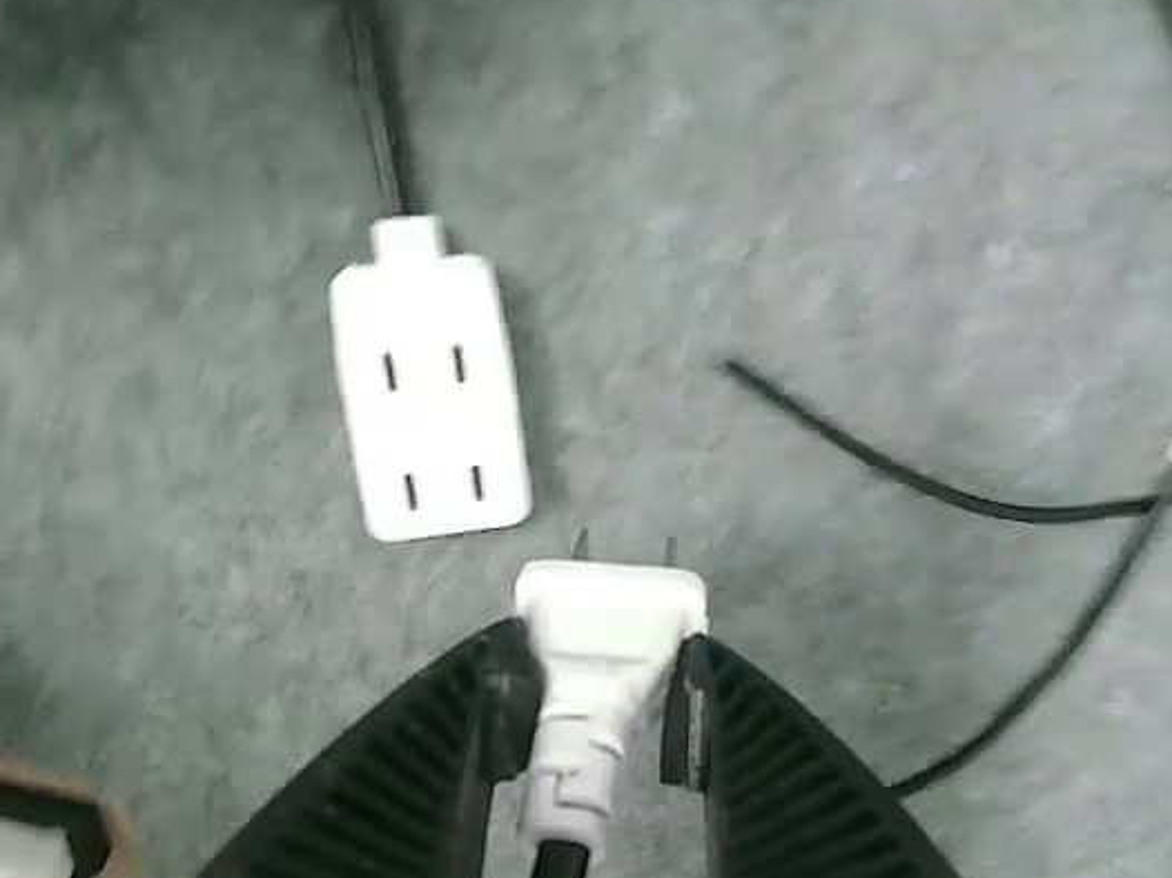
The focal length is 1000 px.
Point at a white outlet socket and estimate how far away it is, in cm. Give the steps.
Location: (431, 402)
Edge pixels: (404, 218), (448, 533)
Span in the image = √((448 − 404)² + (533 − 218)²) = 318 px
Actual span ≈ 5.6 cm
Depth = focal length × actual span ÷ span in the image = 1000 × 5.6 ÷ 318 = 17.6 cm
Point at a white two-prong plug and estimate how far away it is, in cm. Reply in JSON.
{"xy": [609, 613], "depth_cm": 12.5}
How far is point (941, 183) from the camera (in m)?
0.20
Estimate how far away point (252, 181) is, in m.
0.18
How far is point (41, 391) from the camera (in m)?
0.18
